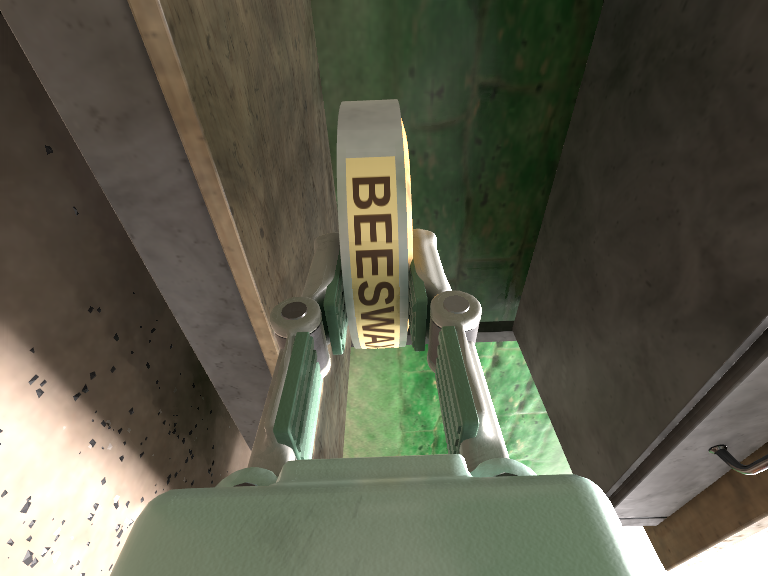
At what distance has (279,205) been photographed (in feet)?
1.152

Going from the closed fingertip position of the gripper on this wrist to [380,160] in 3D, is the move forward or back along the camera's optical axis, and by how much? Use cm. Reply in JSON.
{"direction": "back", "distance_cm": 2.3}

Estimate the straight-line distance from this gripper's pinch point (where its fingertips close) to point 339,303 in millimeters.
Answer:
29

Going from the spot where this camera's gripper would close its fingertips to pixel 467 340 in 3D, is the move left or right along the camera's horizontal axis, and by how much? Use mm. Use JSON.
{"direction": "right", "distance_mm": 27}

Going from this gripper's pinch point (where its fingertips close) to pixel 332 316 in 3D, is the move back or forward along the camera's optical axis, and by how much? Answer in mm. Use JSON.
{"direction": "back", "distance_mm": 27}

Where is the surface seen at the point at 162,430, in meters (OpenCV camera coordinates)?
(-0.339, 0.218, 0.533)

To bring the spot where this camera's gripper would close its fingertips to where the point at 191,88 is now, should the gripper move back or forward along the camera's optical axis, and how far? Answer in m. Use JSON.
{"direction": "forward", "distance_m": 0.058}

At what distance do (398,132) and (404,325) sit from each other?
0.222 feet

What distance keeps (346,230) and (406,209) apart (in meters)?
0.020

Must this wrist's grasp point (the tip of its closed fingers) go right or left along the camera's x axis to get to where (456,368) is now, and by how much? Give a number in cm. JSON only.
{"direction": "right", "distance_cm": 2.1}

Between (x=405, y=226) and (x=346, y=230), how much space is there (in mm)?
19

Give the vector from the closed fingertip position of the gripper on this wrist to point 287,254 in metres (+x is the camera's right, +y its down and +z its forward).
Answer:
(-0.101, -0.032, 0.237)

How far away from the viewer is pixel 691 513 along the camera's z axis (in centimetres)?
57.8

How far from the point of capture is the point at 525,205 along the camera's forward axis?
0.863m

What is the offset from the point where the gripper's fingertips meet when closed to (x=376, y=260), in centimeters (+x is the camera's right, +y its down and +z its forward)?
(0.0, -0.5, -2.2)

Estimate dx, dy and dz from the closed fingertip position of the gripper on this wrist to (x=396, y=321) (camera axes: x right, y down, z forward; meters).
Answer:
(0.007, 0.017, -0.008)

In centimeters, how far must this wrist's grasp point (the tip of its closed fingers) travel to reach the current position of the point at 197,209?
17.7

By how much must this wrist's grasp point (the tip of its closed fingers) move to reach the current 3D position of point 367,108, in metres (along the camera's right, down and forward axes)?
(-0.003, -0.061, -0.009)

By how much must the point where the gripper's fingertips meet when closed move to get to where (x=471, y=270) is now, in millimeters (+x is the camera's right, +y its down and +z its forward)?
(250, -45, 846)

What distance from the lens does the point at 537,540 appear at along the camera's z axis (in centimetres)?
4.6
